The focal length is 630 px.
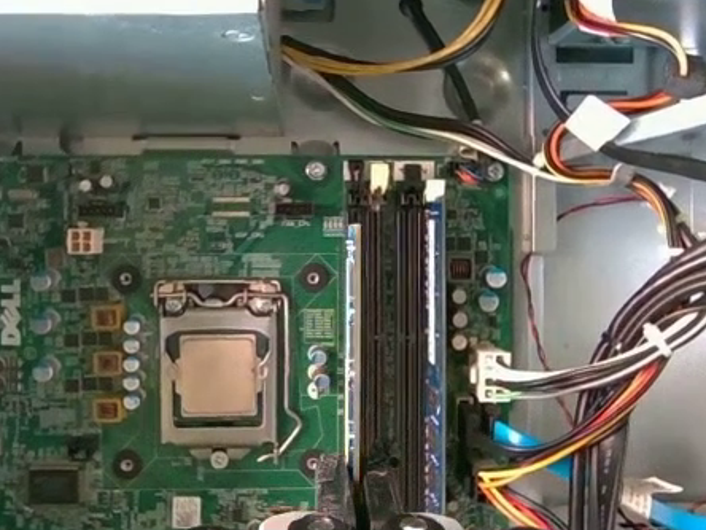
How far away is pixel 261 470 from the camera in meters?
0.26

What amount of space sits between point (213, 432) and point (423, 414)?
84 mm

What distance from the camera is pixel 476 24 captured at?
20.8 centimetres

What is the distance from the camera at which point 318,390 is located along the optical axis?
0.841 ft

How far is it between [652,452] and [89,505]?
24.7cm

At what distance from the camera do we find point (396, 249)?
9.96 inches

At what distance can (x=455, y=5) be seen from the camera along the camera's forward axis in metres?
0.27

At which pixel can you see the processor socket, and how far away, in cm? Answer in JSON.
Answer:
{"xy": [220, 378], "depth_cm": 24.9}

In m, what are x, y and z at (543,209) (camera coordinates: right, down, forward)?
(0.079, -0.024, 0.269)

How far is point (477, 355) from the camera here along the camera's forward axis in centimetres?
24.4

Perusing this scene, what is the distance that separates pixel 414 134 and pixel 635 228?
0.361 feet

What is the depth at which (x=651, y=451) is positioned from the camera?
29.7 cm

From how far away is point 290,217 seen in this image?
9.94 inches

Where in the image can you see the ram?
(355,322)

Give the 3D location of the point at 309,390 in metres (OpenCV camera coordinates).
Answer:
(-0.018, 0.051, 0.258)

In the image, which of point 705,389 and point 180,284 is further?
point 705,389

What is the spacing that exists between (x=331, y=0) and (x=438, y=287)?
0.13 metres

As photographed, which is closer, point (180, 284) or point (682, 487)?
point (180, 284)

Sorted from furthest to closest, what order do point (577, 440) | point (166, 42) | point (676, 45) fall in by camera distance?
point (577, 440)
point (676, 45)
point (166, 42)
